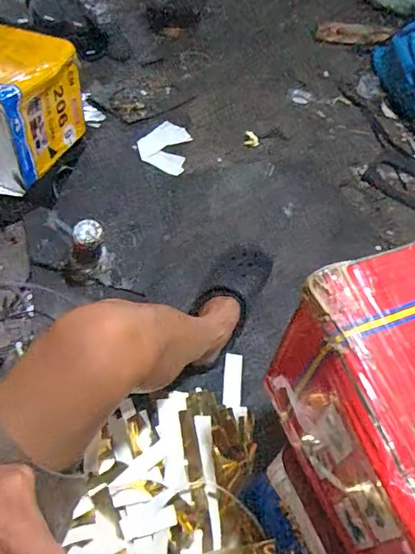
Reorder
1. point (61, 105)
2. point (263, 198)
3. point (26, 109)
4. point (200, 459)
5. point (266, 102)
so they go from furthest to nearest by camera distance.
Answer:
point (266, 102) > point (263, 198) > point (61, 105) > point (26, 109) > point (200, 459)

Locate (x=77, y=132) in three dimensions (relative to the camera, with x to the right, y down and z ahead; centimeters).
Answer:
(-30.5, -34.1, 102.3)

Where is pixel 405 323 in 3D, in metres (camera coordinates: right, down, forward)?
(0.164, 0.039, 0.391)

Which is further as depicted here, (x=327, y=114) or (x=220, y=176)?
(x=327, y=114)

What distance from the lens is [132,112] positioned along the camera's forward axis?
1211 mm

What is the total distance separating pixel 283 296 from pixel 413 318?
1.546 ft

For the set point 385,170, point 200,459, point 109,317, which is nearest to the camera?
point 109,317

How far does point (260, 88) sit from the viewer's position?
4.597ft

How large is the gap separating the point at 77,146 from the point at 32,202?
0.595ft

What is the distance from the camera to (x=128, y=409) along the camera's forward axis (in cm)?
76.4

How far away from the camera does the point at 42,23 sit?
1.145 meters

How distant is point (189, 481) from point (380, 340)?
430 millimetres

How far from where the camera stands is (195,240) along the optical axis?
95.6cm

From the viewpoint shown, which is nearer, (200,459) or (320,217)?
(200,459)

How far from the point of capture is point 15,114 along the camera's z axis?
2.681 ft

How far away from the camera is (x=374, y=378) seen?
364 mm

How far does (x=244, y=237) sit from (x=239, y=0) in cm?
102.9

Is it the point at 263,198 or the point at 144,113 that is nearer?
the point at 263,198

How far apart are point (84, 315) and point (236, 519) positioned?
42.6cm

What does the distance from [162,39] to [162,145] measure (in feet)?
1.582

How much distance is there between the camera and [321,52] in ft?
5.106

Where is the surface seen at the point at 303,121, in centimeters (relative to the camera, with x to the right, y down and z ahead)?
(26.5, -43.6, 126.4)

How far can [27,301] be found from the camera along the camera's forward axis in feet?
2.711
